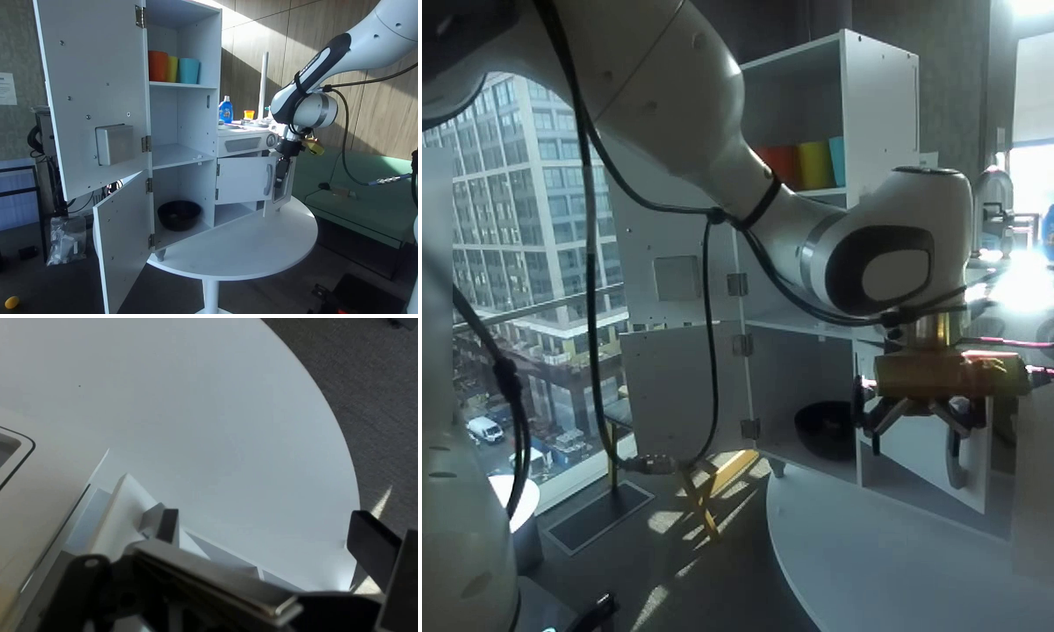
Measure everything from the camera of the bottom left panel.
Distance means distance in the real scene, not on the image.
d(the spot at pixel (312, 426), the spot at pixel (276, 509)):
13.4 centimetres
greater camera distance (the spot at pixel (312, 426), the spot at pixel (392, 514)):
the spot at pixel (392, 514)
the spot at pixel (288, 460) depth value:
44.6 centimetres
